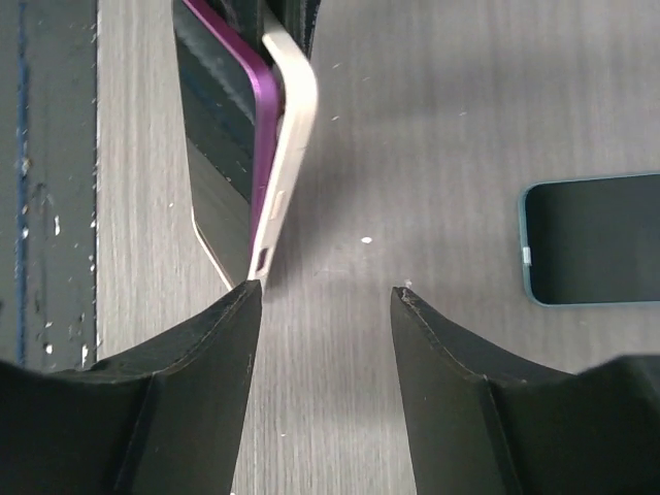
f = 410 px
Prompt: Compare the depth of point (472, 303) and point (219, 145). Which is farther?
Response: Point (472, 303)

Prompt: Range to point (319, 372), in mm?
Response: 253 millimeters

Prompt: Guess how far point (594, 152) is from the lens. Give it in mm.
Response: 231 millimeters

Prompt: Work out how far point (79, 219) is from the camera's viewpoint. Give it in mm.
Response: 285 millimeters

